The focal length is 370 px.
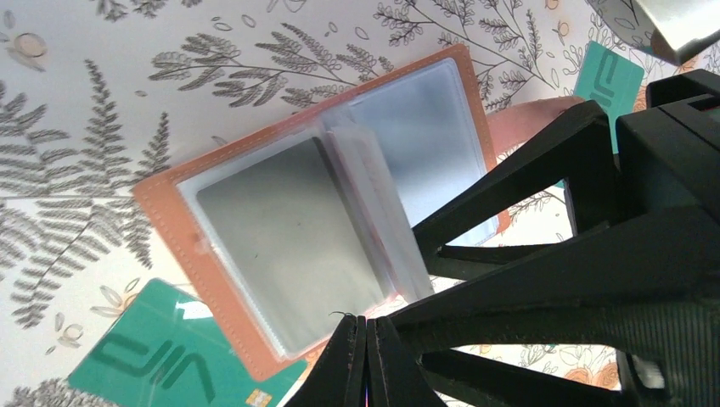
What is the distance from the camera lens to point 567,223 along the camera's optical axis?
0.234 metres

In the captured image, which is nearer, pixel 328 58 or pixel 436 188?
pixel 328 58

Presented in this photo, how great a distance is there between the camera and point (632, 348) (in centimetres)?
6.0

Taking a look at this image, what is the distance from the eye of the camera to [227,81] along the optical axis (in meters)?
0.144

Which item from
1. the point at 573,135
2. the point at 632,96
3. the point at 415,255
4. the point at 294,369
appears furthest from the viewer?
the point at 632,96

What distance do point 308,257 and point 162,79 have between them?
93 millimetres

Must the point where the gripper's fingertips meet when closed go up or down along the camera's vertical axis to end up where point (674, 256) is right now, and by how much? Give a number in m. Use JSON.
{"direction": "up", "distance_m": 0.026}

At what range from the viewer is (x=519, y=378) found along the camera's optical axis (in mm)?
94

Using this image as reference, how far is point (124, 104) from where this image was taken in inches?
5.24

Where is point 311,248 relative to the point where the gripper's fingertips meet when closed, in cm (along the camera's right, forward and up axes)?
(-2.5, 7.4, 1.4)

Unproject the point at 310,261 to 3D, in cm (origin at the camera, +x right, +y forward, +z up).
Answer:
(-2.4, 17.1, -2.7)

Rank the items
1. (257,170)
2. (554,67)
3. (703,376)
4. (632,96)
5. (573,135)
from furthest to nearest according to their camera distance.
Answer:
(632,96), (554,67), (257,170), (573,135), (703,376)

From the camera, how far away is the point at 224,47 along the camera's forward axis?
0.141m

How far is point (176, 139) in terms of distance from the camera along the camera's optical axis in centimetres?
14.2

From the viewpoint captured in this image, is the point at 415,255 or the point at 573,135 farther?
the point at 415,255

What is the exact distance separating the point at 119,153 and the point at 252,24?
0.071 m

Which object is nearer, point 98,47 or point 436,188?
point 98,47

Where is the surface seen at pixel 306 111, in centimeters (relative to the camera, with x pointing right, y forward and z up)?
(-2.4, 15.7, 3.9)

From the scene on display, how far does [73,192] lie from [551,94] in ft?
0.763

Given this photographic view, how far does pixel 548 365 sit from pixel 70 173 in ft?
0.973

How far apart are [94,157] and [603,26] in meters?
0.264

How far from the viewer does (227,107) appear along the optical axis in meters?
0.146

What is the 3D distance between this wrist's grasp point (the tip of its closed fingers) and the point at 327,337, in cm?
9.8

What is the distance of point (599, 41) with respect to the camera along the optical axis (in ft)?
0.695

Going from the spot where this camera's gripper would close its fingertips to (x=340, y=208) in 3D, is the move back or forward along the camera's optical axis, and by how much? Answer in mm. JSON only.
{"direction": "forward", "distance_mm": 74}

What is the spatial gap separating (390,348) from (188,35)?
132 millimetres

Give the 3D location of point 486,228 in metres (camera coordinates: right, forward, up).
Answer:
(0.070, 0.205, -0.015)
